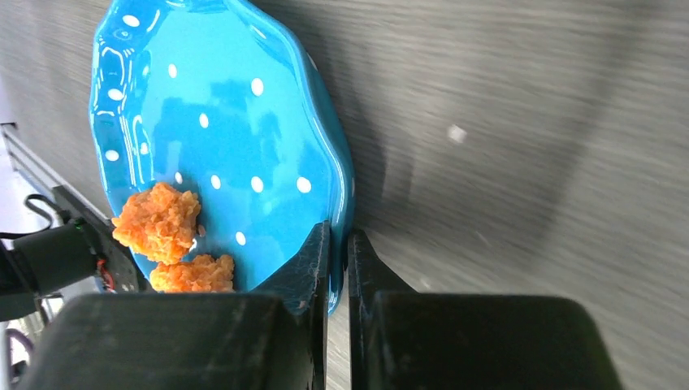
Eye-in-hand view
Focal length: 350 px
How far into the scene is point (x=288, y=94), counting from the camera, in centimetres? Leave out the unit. 14.7
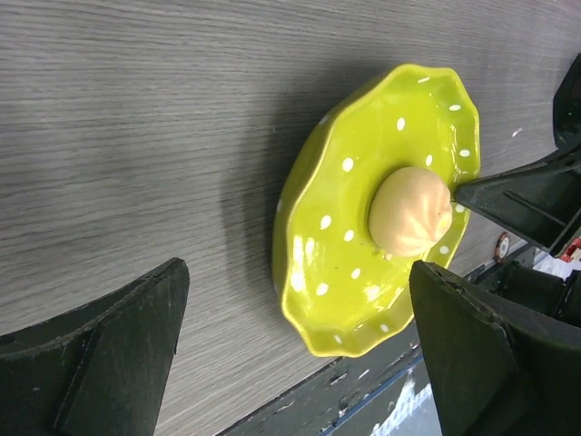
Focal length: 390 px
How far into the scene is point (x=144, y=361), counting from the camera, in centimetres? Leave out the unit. 10.6
